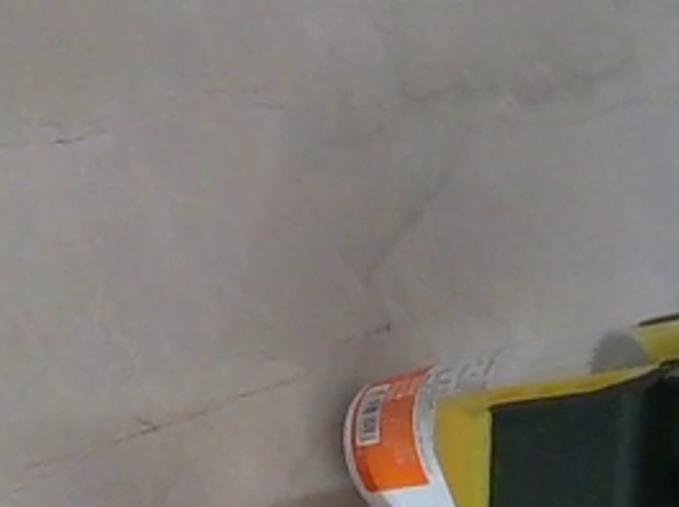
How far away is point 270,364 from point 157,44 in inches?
3.88

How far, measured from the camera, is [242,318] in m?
0.29

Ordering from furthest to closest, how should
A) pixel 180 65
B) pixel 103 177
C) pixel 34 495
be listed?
pixel 180 65 > pixel 103 177 > pixel 34 495

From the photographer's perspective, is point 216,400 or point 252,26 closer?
point 216,400

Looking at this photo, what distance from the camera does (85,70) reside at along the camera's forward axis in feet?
0.87

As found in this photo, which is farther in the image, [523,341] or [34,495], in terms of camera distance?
[523,341]

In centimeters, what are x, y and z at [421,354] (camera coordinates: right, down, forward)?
(2.6, 3.4, 34.5)

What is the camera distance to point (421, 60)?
36.2cm

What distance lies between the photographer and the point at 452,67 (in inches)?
14.71

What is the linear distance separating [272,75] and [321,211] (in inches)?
1.76

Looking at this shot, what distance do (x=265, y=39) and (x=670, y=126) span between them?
0.23 metres

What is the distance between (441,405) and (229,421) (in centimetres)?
6.2

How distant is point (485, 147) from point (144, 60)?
0.488 feet

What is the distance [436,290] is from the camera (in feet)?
1.16

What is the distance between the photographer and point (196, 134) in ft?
0.95

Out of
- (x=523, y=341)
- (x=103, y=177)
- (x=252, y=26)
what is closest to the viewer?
(x=103, y=177)

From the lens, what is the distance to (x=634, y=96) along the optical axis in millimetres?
458

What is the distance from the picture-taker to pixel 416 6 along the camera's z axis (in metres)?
0.36

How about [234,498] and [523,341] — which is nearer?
[234,498]

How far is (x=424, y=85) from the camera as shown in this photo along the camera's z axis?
0.36 metres

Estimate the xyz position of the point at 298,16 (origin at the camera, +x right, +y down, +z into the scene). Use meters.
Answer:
(-0.014, -0.075, 0.323)

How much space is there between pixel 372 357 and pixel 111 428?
0.10 metres

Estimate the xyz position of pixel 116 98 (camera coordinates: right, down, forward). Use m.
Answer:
(-0.061, -0.043, 0.271)
